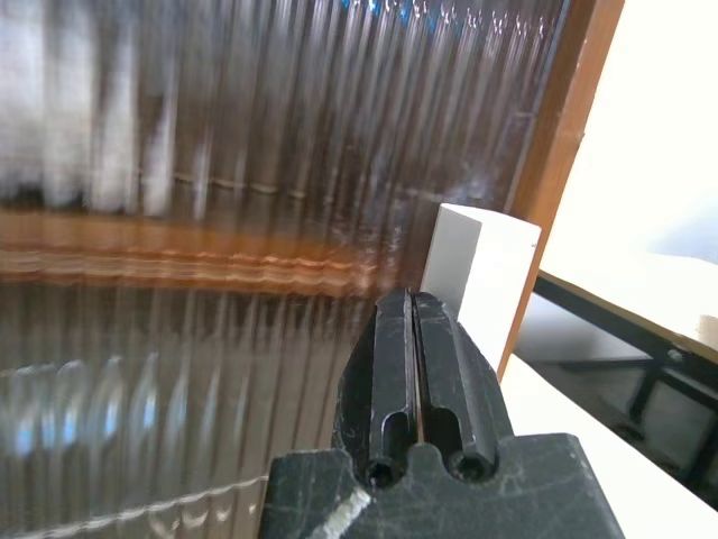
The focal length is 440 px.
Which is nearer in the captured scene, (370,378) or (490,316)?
(370,378)

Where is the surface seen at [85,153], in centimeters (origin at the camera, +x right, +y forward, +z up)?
(-6.5, 10.6, 2.8)

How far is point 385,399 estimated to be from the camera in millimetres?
72

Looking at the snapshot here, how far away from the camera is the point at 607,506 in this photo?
0.179ft

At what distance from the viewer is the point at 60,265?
0.11 metres

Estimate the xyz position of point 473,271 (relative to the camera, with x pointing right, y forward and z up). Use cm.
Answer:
(3.1, 11.3, 0.0)

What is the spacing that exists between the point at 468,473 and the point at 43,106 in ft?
0.38

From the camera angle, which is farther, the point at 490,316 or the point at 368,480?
the point at 490,316

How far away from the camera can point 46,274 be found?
0.11 m

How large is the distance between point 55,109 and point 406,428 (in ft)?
0.34

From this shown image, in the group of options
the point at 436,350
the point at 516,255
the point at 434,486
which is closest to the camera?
the point at 434,486

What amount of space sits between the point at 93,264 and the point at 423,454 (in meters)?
0.10

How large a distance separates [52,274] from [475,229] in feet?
0.35

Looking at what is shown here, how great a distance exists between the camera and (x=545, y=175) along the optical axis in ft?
0.43

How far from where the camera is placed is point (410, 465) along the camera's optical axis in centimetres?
6.1

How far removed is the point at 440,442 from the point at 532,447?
1.4cm

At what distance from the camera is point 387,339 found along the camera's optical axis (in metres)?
0.09

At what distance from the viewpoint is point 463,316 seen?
116 mm

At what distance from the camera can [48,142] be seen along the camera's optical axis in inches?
4.04

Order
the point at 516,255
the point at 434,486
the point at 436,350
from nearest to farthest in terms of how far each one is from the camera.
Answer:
the point at 434,486, the point at 436,350, the point at 516,255

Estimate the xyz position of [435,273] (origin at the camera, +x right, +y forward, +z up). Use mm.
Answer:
(24, 127, -1)

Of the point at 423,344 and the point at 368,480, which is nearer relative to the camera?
the point at 368,480
